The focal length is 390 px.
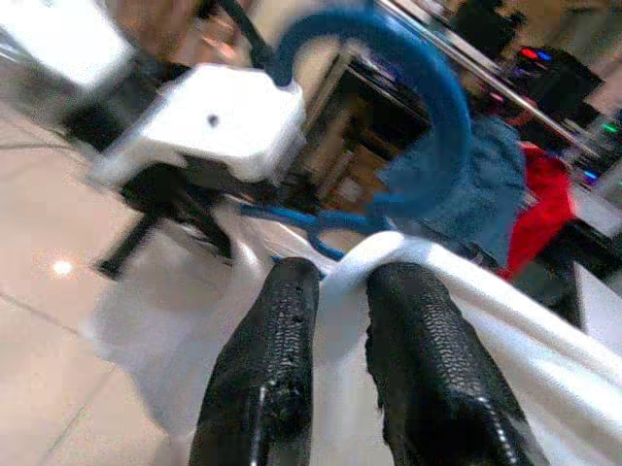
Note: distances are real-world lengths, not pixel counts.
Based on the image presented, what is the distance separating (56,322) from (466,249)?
971 mm

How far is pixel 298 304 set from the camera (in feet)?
0.237

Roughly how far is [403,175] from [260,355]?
107.8 centimetres

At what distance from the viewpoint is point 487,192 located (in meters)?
0.953

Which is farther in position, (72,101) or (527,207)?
(527,207)

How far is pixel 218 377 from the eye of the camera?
0.062 m

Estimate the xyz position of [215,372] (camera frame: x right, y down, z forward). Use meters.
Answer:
(-0.016, 0.023, 0.063)

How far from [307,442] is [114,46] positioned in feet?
0.578

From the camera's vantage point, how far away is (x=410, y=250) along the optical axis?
0.091 meters

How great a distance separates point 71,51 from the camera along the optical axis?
0.157 metres

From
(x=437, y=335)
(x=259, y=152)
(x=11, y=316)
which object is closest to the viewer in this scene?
(x=437, y=335)

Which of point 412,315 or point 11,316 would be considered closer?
point 412,315

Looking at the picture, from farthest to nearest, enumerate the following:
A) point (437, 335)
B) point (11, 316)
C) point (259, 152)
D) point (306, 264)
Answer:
point (11, 316)
point (259, 152)
point (306, 264)
point (437, 335)

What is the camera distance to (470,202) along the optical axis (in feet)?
3.170

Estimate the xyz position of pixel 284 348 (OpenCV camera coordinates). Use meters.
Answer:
(-0.004, 0.019, 0.062)

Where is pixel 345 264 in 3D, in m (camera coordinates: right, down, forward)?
(0.008, 0.008, 0.091)

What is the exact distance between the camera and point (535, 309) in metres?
0.098

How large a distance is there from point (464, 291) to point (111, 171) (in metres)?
0.149

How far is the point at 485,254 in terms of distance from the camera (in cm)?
90.2

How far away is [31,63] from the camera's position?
15.1 centimetres

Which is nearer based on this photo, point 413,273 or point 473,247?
point 413,273

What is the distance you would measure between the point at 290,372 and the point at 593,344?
8.1cm
